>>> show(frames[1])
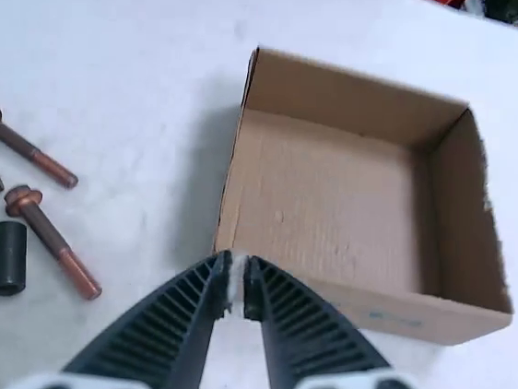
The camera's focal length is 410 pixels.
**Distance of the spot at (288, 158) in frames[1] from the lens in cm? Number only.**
29.7

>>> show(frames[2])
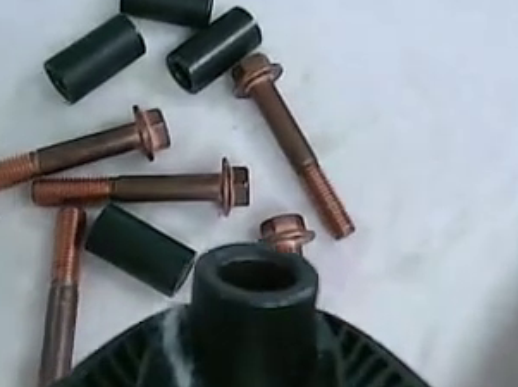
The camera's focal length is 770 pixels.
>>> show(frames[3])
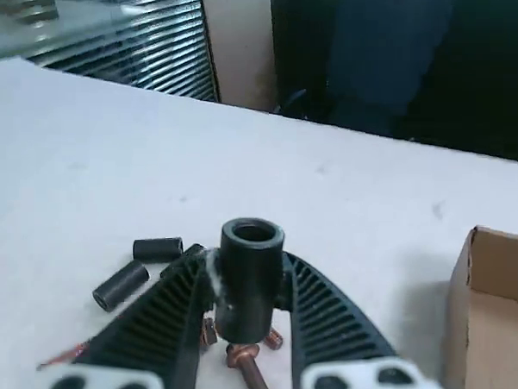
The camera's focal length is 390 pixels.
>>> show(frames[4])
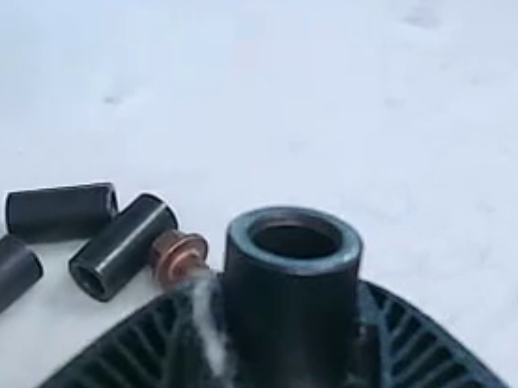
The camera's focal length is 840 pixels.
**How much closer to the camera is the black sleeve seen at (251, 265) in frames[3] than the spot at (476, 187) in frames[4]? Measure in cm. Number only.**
17.3

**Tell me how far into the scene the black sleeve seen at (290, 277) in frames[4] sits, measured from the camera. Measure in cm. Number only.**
11.5

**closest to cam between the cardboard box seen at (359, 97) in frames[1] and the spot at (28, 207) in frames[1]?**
spot at (28, 207) in frames[1]

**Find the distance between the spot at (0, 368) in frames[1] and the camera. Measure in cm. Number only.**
19.0

